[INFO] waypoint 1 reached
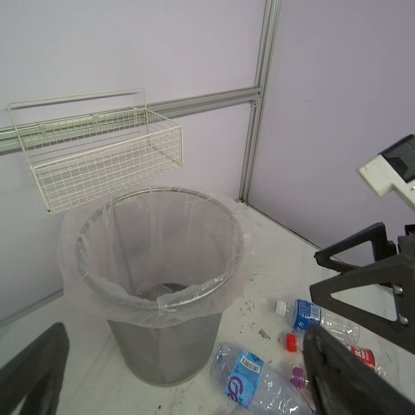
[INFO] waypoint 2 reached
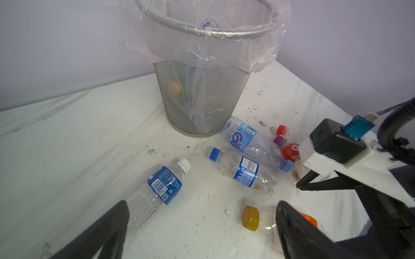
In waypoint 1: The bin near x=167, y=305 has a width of 252 mm.
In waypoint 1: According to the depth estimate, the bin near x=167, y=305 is 277 mm from the camera.
